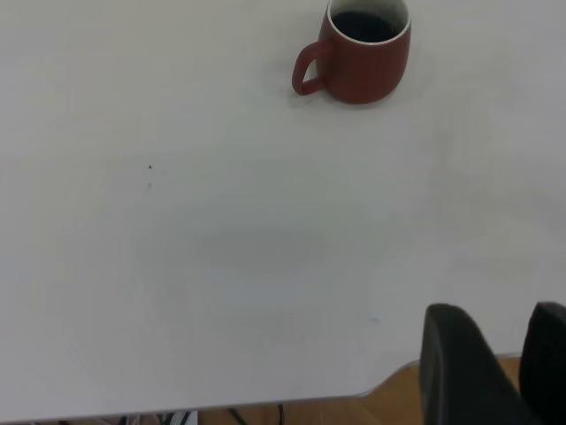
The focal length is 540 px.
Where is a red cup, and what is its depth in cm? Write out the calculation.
Location: (363, 58)
Opposite edges: (301, 52), (409, 52)
Size in pixels = 409 - 301 = 108 px
Physical size: about 10.8 cm
Depth = focal length * physical size / size in pixels = 540 * 10.8 / 108 = 54.0 cm
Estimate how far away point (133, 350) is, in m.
0.469
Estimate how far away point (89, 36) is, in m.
0.625
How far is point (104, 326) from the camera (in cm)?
47.8
